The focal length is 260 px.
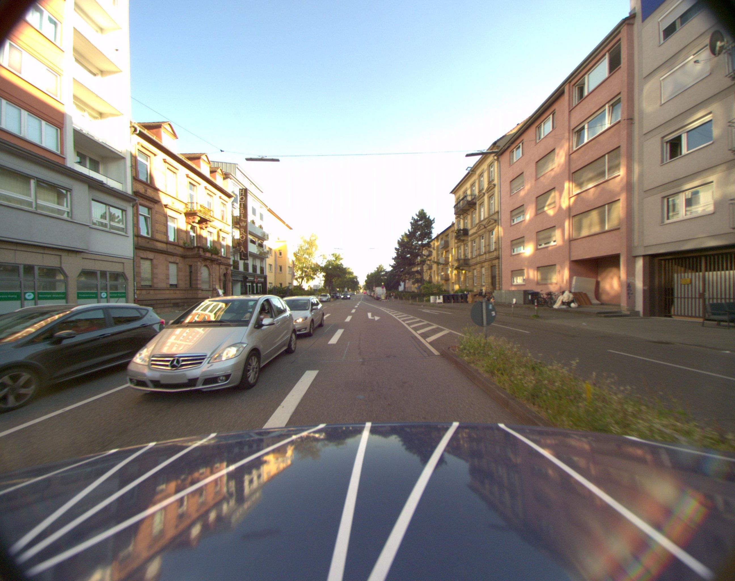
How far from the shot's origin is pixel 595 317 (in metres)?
13.8

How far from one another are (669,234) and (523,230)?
37.9 feet

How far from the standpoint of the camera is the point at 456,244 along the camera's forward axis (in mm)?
39843

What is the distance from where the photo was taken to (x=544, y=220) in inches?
801

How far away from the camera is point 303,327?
8.96m

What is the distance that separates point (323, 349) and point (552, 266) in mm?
19762

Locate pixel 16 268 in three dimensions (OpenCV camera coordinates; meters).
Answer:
(-15.90, -1.11, 11.64)

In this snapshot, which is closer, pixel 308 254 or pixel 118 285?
pixel 118 285

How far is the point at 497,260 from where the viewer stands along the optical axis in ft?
88.7

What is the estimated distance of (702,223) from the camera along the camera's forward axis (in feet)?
35.0

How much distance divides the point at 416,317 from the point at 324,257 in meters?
37.3

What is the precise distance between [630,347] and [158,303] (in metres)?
26.5

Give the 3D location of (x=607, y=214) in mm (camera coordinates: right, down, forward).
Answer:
(13634, -4534, 14766)

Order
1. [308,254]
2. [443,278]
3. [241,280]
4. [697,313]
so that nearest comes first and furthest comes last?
[697,313] < [241,280] < [443,278] < [308,254]

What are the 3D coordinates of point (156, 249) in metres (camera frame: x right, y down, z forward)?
(-15.97, -3.30, 19.37)

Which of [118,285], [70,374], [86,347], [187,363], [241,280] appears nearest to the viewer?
[187,363]

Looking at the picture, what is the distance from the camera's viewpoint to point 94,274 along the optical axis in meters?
15.5

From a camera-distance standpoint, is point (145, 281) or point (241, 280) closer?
point (145, 281)

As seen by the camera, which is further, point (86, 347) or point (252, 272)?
point (252, 272)

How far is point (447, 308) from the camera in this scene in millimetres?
24397

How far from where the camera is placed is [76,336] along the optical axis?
4.97 meters

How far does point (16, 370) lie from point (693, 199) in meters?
21.6

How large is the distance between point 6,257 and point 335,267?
43.0 meters
